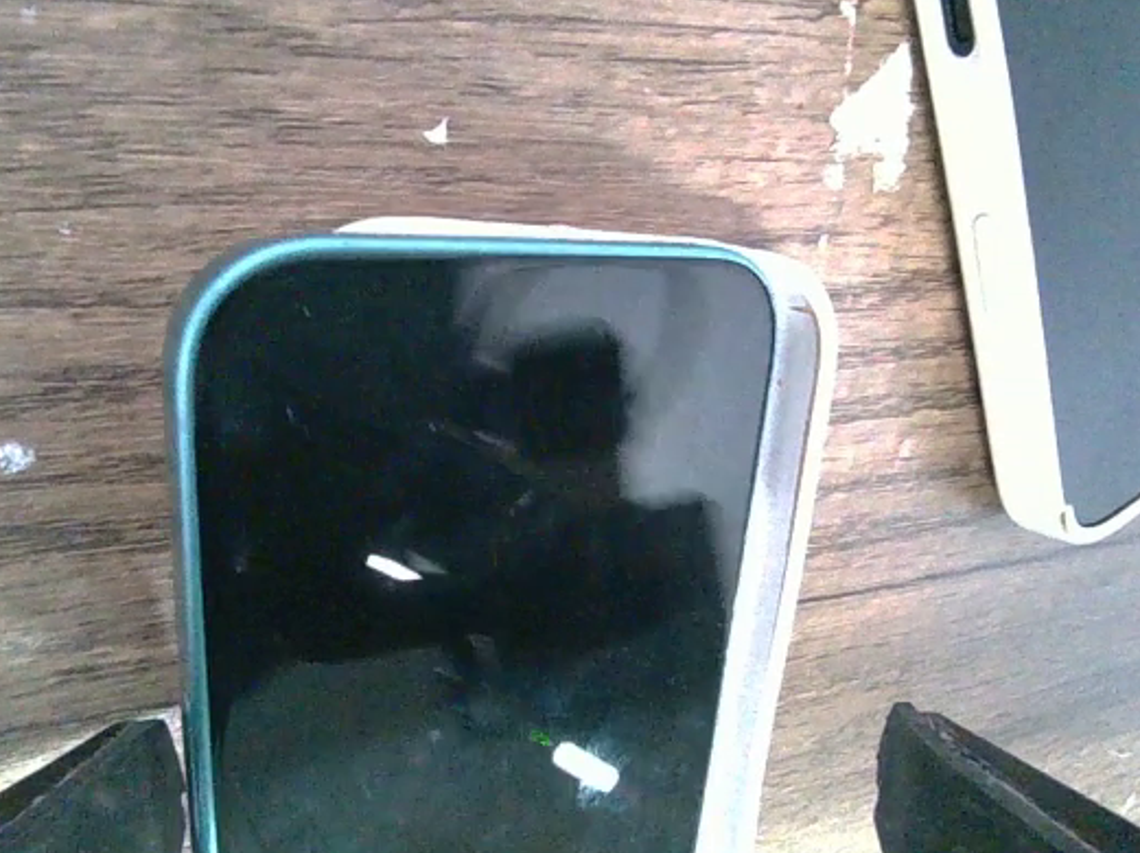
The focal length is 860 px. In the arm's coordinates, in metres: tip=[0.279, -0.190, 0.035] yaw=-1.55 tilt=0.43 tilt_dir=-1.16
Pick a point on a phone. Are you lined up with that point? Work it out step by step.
Phone: at (497, 475)
Going straight down, the gripper lands at: (485, 706)
Offset right in the image ≈ 0.003 m
Offset up in the image ≈ 0.030 m
Image right, in the arm's axes = (cos(yaw), sin(yaw)) = (cos(-1.55), sin(-1.55)) = (0.021, -1.000)
Image up, in the arm's axes = (-sin(yaw), cos(yaw)) = (1.000, 0.021)
Move = offset right × image right + offset up × image up = 0.003 × (0.021, -1.000) + 0.030 × (1.000, 0.021) = (0.030, -0.002) m
New position = tip + move = (0.279, -0.190) + (0.030, -0.002) = (0.309, -0.192) m
Distance to move = √(0.030² + (-0.002)²) = 0.030 m
Lined up (within 0.02 m)? 0.030 ≥ 0.02, so no
